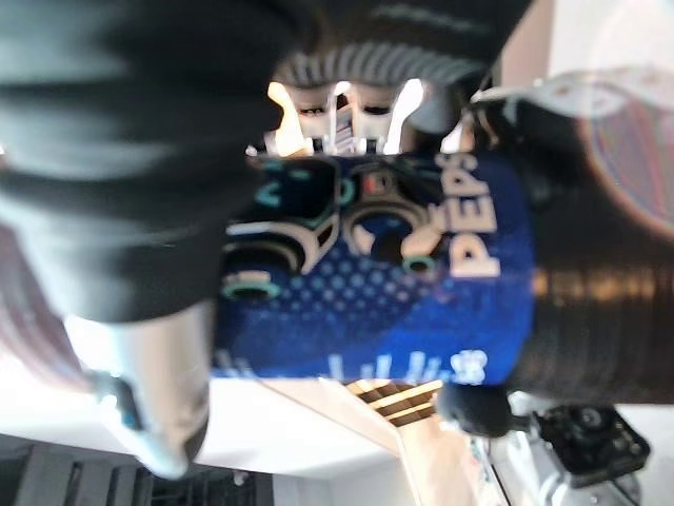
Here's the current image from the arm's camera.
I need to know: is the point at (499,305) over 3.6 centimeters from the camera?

yes

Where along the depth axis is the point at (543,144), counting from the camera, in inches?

3.2 inches

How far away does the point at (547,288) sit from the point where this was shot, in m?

0.068 meters

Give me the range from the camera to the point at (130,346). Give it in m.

0.068 meters

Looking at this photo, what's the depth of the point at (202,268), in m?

0.067 meters

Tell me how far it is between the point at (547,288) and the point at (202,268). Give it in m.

0.070 meters

